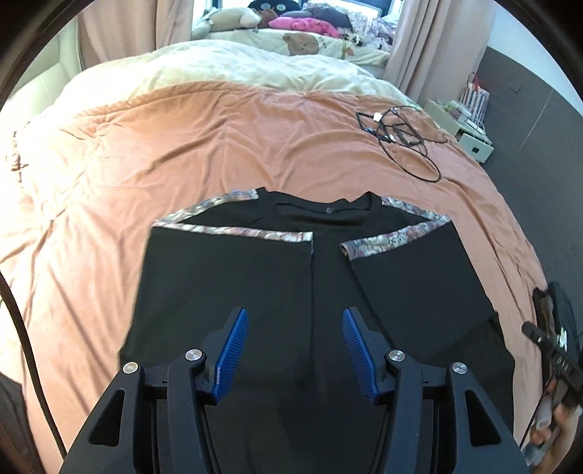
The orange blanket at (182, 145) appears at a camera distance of 0.38 meters.
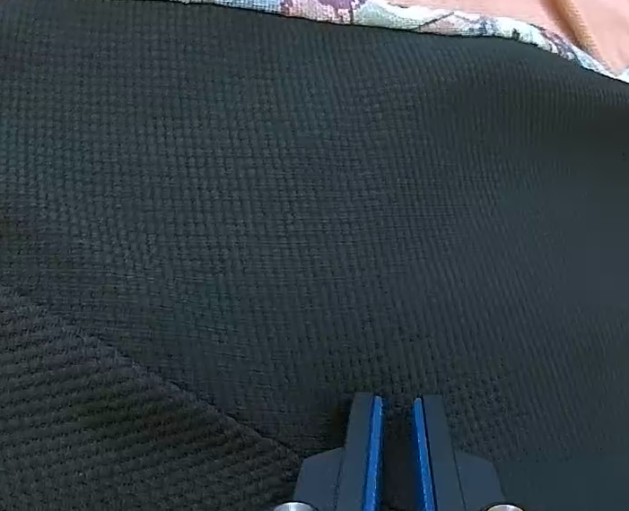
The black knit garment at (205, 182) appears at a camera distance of 0.11 meters.
